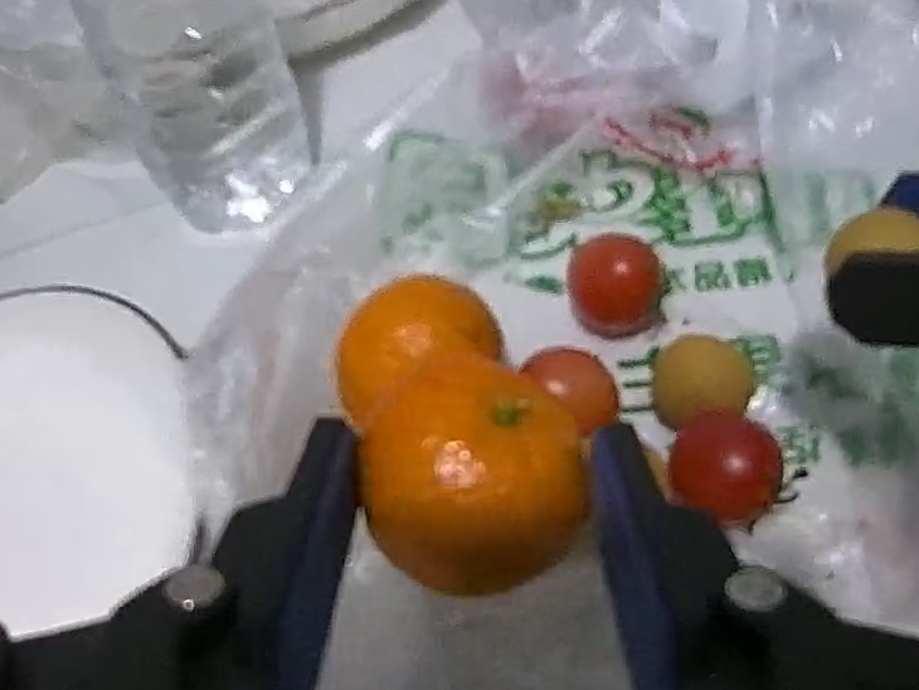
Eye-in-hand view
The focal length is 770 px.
A grasp on the orange at (476, 492) requires a jaw opening of about 3.6 centimeters.
The estimated width of the red tomato at (616, 271) is 2.7 centimeters.
From the camera's viewpoint, the closer of the red tomato at (616, 271) and the orange at (476, 492) is the orange.
A string stretched from the orange at (476, 492) to the white plate at (15, 452) would measure 18.7 centimeters.
